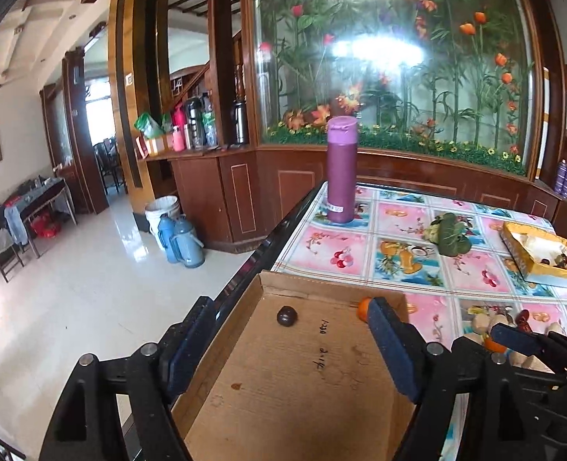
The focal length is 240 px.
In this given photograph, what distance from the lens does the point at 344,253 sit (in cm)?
42.1

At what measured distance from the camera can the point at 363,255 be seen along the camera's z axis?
1.347 ft

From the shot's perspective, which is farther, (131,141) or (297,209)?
(131,141)

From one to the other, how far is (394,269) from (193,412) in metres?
0.355

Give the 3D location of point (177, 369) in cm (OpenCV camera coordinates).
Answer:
(-3.8, 4.8, 6.8)

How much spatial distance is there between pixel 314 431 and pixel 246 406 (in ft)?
0.244

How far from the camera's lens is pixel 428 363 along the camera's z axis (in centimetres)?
6.3

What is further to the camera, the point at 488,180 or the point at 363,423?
the point at 488,180

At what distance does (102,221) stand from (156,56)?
211.0cm

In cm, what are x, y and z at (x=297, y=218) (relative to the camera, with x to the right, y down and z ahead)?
(3.0, -2.5, 52.2)

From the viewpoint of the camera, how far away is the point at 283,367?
238mm

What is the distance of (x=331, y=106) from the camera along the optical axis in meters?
1.201

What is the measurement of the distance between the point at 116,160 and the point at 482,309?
464.3 centimetres

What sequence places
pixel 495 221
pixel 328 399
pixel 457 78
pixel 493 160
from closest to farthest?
1. pixel 328 399
2. pixel 495 221
3. pixel 457 78
4. pixel 493 160

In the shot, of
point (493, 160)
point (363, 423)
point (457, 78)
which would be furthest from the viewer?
point (493, 160)

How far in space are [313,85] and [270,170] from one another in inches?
22.92

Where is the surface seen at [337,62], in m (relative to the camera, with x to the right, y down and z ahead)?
(0.288, -0.930, 1.072)

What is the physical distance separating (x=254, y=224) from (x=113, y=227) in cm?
185.9

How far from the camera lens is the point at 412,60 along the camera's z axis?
92.2 cm

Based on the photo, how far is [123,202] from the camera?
9.711 feet

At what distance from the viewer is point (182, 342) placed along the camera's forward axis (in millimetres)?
78

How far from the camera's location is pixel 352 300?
30.5 centimetres

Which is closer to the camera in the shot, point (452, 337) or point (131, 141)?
point (452, 337)
